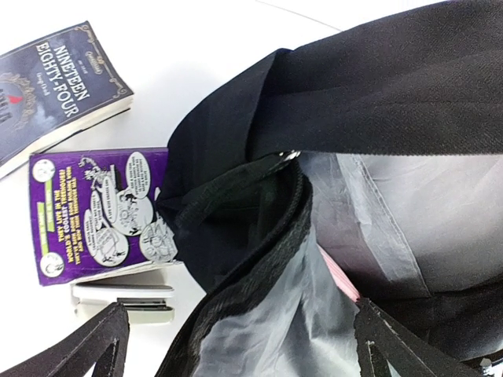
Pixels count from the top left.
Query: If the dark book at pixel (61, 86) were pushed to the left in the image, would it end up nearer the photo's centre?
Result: no
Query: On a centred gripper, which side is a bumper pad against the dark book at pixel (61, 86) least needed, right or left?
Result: right
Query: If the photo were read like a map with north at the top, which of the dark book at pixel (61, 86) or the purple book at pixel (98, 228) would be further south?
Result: the purple book
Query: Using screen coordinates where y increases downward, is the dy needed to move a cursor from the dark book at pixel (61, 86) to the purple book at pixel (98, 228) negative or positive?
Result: positive
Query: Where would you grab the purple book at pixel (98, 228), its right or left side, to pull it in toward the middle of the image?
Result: right
